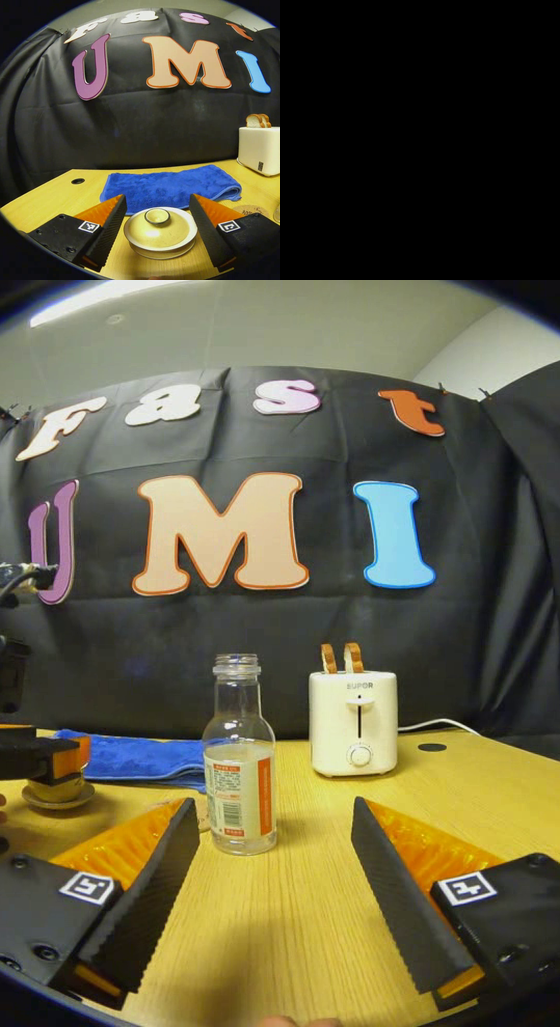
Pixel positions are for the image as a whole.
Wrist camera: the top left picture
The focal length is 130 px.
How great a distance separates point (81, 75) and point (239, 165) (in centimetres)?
77.9

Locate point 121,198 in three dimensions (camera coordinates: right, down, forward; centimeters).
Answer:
(-2.5, 8.1, 13.6)

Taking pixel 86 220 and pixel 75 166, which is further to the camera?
pixel 75 166

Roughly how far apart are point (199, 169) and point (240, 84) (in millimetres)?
447

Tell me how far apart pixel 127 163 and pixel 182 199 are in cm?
31.8

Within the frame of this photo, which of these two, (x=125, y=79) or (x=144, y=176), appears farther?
(x=125, y=79)

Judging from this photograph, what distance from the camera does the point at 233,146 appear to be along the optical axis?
40.4 centimetres

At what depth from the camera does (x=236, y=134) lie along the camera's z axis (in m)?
0.39

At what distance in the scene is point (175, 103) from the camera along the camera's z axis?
1.349ft

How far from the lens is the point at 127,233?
102 millimetres

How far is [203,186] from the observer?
22.7 centimetres

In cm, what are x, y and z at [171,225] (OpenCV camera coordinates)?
(3.0, 10.6, 10.3)

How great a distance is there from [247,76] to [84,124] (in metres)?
0.77

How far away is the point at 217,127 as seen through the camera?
0.40 metres

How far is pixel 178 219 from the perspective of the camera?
0.11 m

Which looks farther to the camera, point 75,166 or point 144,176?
point 75,166

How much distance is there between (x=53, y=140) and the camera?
0.51 m

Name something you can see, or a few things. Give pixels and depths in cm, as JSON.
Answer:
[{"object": "teacup", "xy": [161, 232], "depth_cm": 9.4}]
